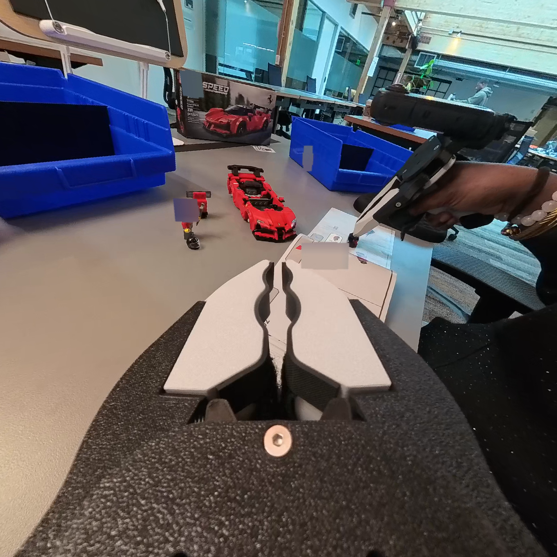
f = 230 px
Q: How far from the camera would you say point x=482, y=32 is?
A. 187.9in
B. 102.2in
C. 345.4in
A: A
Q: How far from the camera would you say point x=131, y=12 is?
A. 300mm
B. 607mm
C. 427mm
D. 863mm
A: C
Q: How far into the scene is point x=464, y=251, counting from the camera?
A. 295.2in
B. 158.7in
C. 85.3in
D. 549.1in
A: C
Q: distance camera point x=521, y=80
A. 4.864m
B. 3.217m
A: A
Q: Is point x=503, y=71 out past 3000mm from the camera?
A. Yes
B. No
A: A
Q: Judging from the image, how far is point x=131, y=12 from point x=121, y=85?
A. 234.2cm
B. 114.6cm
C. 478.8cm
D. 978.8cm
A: C
